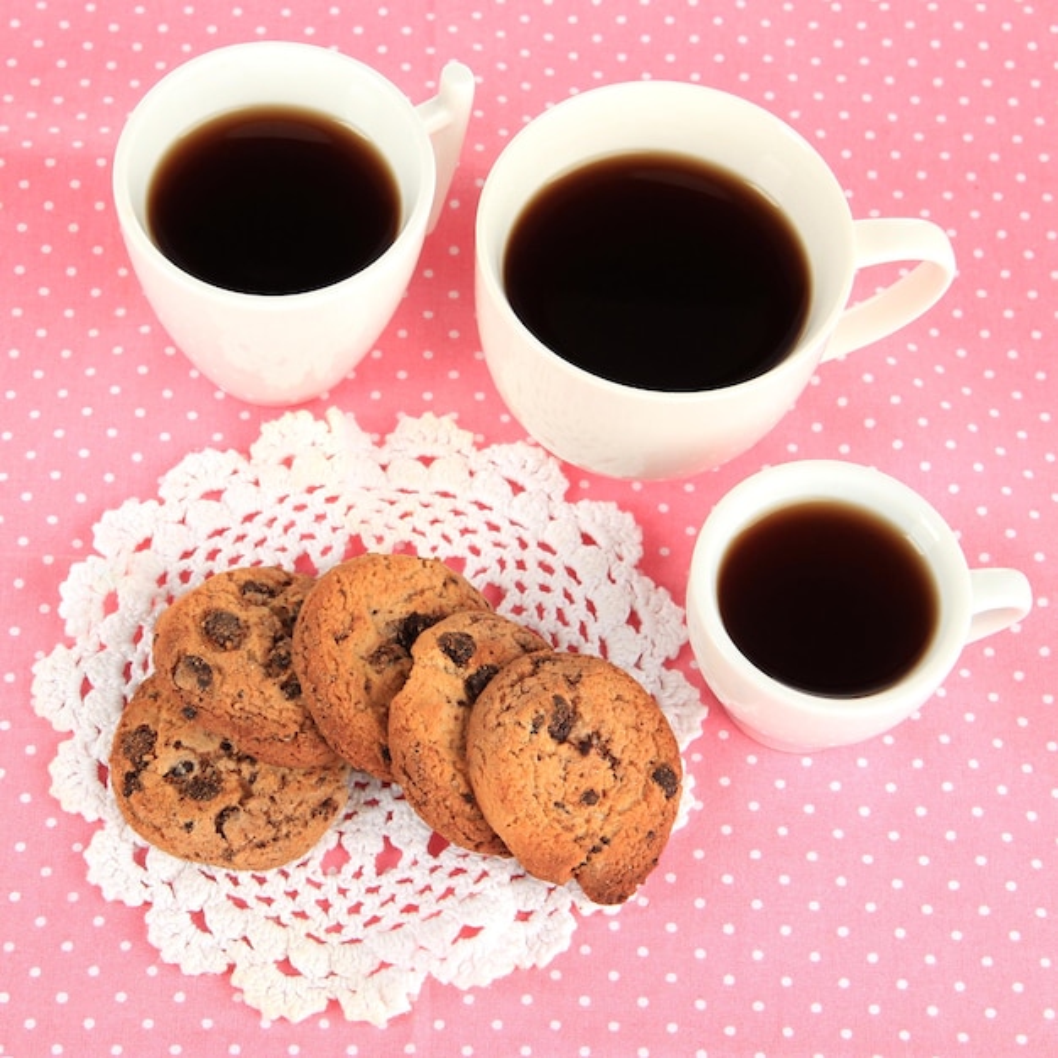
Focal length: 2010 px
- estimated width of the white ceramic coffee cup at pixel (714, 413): 12 cm.
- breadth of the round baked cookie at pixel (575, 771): 6 cm.
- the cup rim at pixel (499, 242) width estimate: 9 cm.
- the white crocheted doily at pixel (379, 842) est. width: 18 cm.
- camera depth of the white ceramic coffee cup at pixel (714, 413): 49 cm.
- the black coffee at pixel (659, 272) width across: 8 cm.
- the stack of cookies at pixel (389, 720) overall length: 13 cm.
